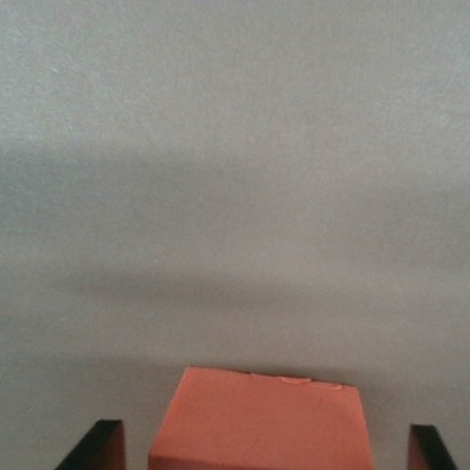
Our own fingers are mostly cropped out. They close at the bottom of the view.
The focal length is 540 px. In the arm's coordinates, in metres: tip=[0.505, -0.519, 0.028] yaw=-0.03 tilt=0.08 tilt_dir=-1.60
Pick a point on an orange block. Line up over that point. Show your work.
Orange block: at (262, 467)
Where the gripper would land: (266, 460)
Offset right in the image ≈ 0.001 m
Offset up in the image ≈ 0.011 m
Image right, in the arm's axes = (cos(yaw), sin(yaw)) = (cos(-0.03), sin(-0.03)) = (1.000, -0.030)
Image up, in the arm's axes = (-sin(yaw), cos(yaw)) = (0.030, 1.000)
Move = offset right × image right + offset up × image up = 0.001 × (1.000, -0.030) + 0.011 × (0.030, 1.000) = (0.001, 0.011) m
New position = tip + move = (0.505, -0.519) + (0.001, 0.011) = (0.506, -0.508) m
Length of the move = √(0.001² + 0.011²) = 0.011 m
Lined up to begin with (within 0.02 m)? 0.011 < 0.02, so yes
